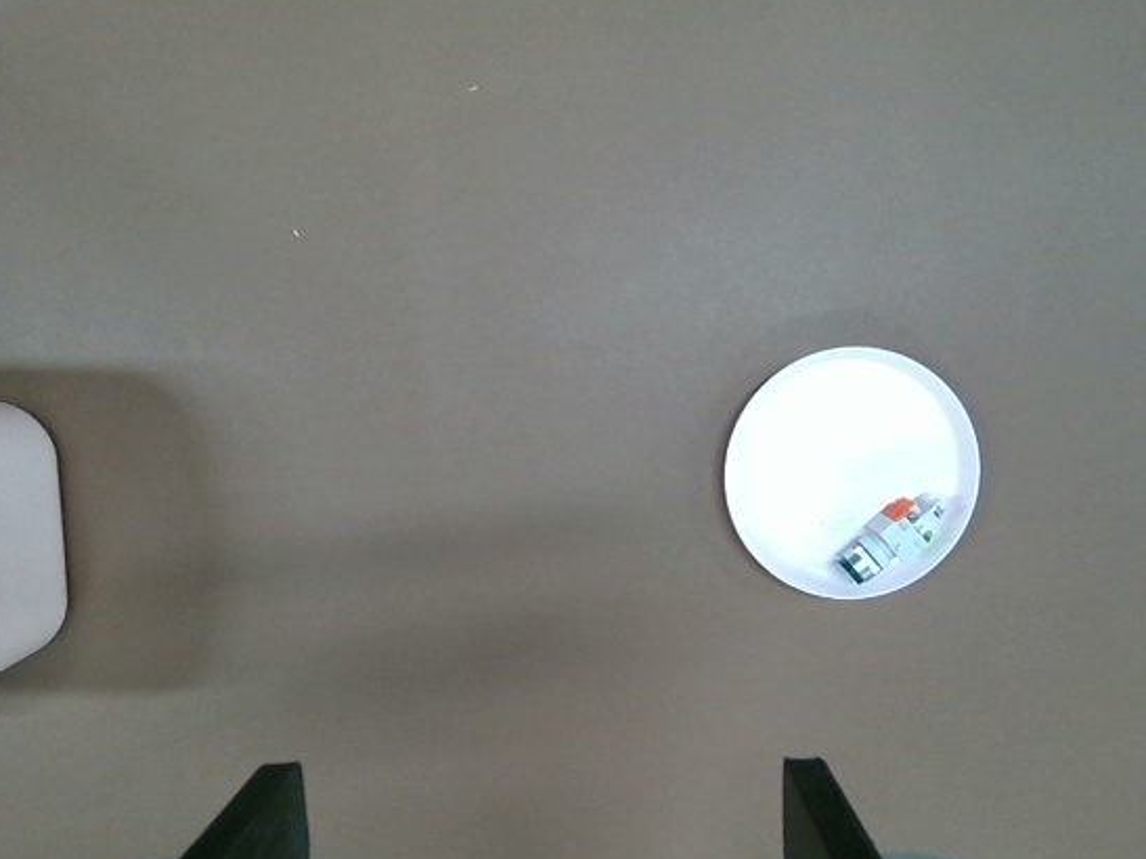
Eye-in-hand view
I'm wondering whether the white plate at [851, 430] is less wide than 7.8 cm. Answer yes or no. No
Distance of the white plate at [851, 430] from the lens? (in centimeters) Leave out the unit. 59.5
